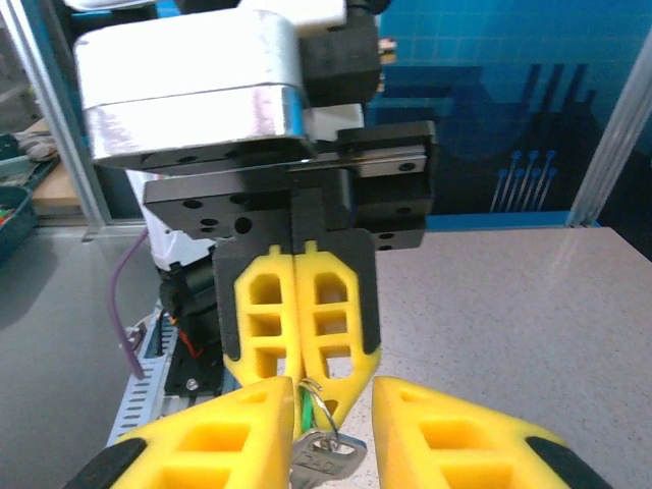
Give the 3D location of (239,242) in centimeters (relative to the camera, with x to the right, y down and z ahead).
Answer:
(-2.9, -0.2, 13.2)

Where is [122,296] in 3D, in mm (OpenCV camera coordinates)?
(-326, 77, 632)

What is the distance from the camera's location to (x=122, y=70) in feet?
0.23

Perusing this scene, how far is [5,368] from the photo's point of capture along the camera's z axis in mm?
515

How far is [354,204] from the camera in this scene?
0.14m

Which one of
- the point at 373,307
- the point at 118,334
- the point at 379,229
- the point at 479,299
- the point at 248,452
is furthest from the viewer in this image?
the point at 479,299

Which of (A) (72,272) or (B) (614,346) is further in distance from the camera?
(A) (72,272)

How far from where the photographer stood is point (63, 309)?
23.67 inches

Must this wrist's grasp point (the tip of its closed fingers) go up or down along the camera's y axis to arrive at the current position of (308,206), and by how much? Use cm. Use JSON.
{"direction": "up", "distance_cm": 4.8}

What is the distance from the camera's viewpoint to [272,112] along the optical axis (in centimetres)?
7.0

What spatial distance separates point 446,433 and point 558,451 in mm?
18

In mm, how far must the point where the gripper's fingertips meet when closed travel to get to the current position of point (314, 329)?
35

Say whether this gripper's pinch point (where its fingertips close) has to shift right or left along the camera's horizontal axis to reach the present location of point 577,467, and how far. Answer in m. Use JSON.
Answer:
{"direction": "right", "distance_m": 0.034}

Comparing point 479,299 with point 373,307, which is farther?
point 479,299

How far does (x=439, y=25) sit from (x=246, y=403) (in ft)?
2.35

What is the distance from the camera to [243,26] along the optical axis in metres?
0.07

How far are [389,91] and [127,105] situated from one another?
688mm

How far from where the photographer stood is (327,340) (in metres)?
0.13

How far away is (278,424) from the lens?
0.234 ft

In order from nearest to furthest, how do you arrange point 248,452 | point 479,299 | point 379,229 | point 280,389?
point 248,452, point 280,389, point 379,229, point 479,299

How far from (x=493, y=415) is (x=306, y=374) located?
0.07 meters

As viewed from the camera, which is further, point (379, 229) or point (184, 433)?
point (379, 229)

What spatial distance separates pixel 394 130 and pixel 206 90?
0.08 m

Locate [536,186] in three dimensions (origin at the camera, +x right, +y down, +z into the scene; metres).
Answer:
(0.447, -0.132, 0.848)

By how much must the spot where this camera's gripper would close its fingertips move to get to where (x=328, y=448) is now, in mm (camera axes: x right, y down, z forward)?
(-1, 26, 27)

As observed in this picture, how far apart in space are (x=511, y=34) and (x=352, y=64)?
732 mm

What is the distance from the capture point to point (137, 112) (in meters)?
0.07
